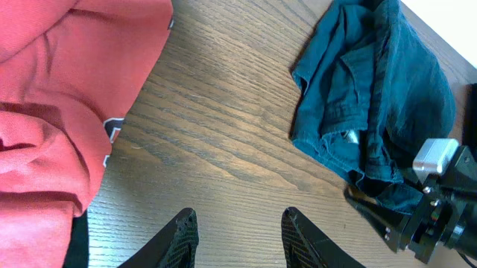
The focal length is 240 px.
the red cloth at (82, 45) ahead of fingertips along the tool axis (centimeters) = 11
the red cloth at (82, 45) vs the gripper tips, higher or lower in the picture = higher
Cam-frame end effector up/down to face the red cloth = up
